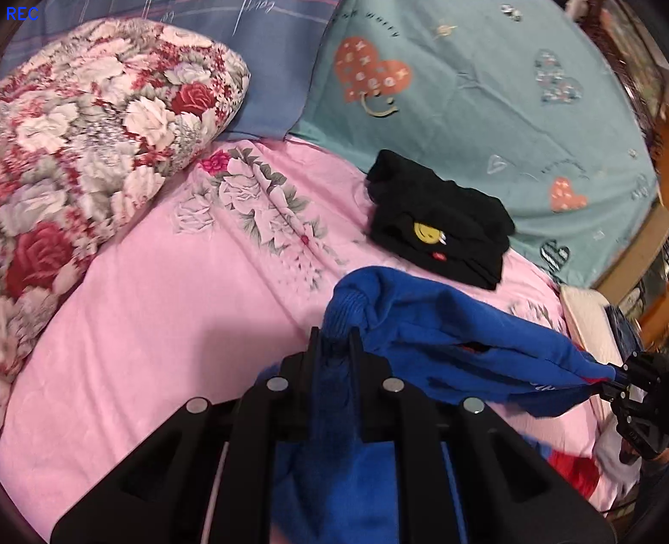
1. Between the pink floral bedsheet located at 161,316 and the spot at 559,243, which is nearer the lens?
pink floral bedsheet located at 161,316
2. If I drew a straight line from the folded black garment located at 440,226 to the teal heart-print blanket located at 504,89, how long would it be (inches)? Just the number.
14.5
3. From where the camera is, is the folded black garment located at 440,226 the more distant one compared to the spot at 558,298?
No
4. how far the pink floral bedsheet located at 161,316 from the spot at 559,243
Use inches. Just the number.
38.2
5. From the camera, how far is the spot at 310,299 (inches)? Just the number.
11.0
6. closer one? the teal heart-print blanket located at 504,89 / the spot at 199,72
spot at 199,72
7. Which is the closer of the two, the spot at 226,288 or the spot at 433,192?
spot at 226,288
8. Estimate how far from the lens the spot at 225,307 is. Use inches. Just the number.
9.2
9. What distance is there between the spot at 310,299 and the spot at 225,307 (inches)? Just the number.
3.6
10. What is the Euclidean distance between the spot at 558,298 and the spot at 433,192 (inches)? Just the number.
23.5
